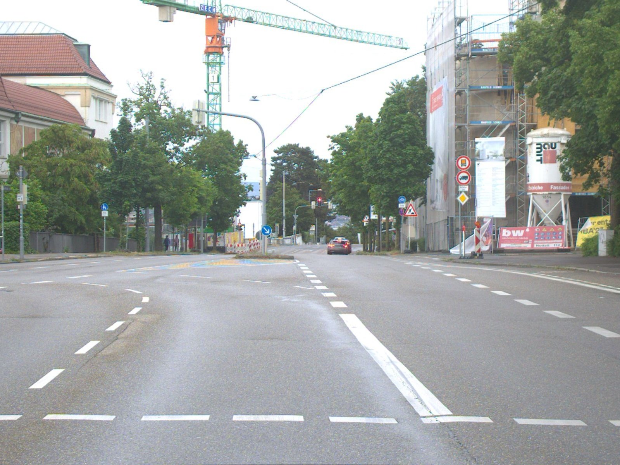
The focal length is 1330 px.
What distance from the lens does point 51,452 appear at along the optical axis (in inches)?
330

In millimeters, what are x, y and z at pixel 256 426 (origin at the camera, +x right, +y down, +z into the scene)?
(-390, 1397, 9645)

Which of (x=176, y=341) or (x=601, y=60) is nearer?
(x=176, y=341)

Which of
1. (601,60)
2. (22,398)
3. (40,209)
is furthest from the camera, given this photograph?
(40,209)

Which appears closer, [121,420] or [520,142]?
[121,420]

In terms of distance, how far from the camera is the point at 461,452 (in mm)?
8739

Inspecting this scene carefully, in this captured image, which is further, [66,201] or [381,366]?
[66,201]

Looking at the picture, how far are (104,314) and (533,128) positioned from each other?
2226 inches

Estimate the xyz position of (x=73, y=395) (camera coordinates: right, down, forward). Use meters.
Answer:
(-1.99, 1.36, 11.16)

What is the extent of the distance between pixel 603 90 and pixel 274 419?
32297mm

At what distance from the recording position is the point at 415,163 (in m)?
76.0

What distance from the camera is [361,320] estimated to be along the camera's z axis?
19676mm

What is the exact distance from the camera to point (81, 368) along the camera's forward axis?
13.0 metres

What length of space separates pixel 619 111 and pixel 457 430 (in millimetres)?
31088

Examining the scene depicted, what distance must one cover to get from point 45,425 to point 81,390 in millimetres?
2214

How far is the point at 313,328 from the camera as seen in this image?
18022 millimetres

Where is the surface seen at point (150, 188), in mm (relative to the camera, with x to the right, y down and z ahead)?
(-9475, -2572, 78456)

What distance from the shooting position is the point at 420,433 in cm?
947

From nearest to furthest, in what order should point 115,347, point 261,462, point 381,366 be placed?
point 261,462
point 381,366
point 115,347

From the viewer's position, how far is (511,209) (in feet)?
236

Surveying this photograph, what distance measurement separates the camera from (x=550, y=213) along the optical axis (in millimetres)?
76670

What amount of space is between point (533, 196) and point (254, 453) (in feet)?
228

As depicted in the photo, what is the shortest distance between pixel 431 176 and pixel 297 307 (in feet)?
183
